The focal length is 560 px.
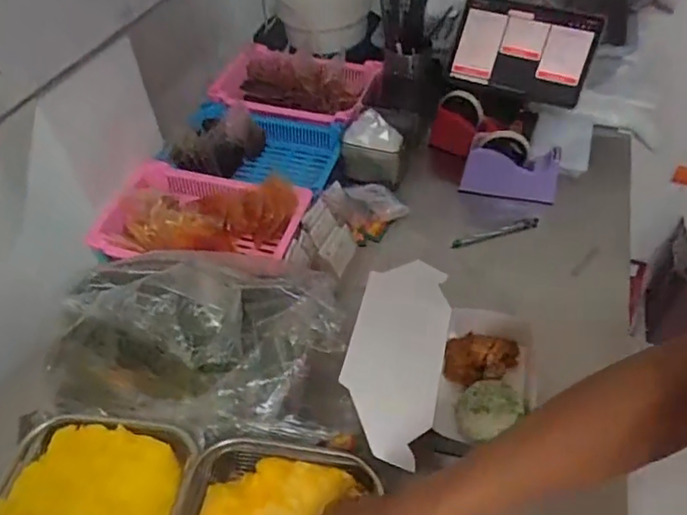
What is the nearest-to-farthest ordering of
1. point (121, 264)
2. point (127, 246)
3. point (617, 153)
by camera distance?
point (121, 264), point (127, 246), point (617, 153)

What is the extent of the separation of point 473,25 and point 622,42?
290 mm

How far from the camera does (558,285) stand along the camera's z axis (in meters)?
1.277

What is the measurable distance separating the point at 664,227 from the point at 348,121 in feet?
3.441

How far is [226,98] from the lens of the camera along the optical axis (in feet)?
3.515

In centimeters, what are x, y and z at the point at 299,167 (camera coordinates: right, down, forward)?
(-8.1, -16.7, 104.6)

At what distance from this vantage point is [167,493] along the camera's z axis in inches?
24.26

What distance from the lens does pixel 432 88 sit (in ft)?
3.637

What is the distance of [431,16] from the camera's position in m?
1.099

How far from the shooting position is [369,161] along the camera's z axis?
945 mm

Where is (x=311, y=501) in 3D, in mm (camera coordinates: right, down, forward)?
(-35, 266, 613)

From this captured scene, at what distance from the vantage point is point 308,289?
68.2cm

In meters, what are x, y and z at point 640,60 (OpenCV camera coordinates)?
(0.596, -0.396, 1.129)

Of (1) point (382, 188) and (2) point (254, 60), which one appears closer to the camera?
(1) point (382, 188)

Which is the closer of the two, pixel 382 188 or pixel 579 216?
pixel 382 188

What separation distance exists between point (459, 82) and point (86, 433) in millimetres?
857

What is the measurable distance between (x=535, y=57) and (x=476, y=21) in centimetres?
12.7

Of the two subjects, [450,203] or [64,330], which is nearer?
[64,330]

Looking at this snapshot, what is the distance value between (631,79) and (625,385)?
941 millimetres

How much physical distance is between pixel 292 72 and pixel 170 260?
579 millimetres

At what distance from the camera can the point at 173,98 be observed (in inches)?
39.70

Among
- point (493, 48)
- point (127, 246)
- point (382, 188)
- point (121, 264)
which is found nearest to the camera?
point (121, 264)

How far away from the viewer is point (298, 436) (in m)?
0.632
